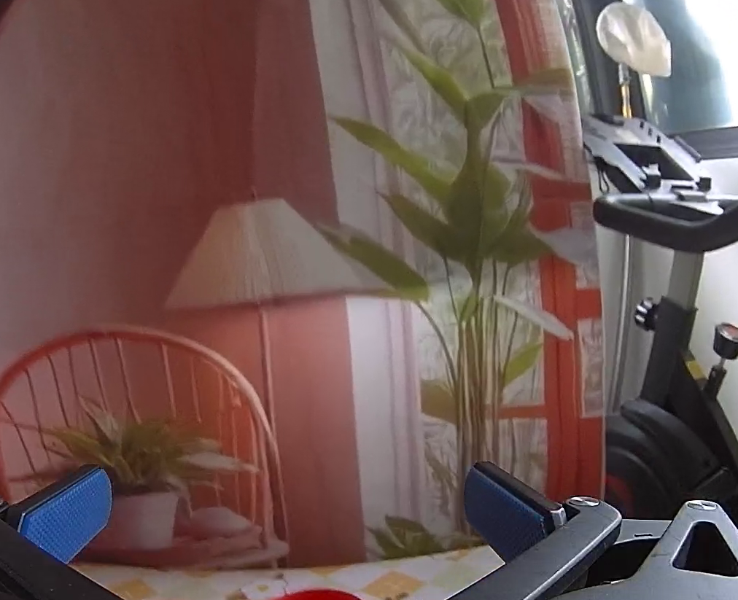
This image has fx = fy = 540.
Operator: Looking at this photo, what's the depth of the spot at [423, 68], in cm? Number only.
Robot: 69.0
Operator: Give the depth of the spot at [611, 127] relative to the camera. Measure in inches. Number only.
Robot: 33.0
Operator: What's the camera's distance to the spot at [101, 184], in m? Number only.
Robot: 0.595
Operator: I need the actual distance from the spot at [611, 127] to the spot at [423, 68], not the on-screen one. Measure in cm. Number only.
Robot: 37.3
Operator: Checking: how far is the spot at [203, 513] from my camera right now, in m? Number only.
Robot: 0.708
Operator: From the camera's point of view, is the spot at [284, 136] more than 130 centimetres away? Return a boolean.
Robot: False
